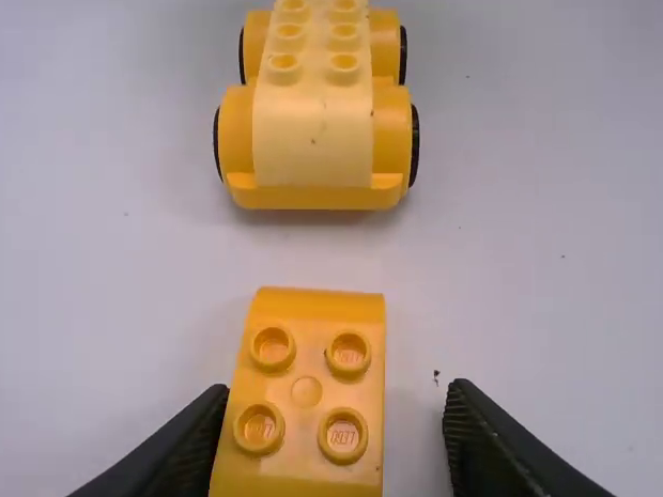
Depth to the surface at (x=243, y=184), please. 11.9 centimetres.
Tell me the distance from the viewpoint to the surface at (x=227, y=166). 12.1 centimetres.
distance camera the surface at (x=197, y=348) 11.2 centimetres.
